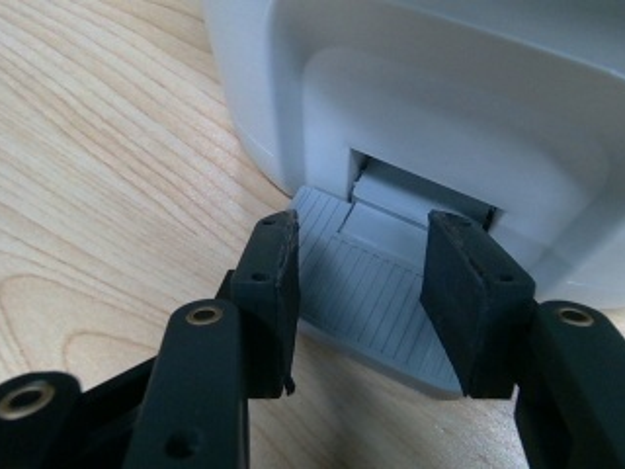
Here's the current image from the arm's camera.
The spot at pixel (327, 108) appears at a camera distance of one hundred four millimetres.
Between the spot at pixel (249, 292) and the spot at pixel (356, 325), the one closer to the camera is the spot at pixel (249, 292).
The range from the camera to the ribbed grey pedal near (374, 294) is ninety-six millimetres.
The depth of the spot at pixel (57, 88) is one hundred seventy millimetres.
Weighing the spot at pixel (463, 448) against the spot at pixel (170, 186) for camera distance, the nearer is the spot at pixel (463, 448).
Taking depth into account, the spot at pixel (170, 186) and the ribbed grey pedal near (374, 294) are eighty-three millimetres apart.
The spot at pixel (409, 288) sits ninety-seven millimetres from the camera.
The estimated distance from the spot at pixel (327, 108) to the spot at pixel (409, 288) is forty-seven millimetres.
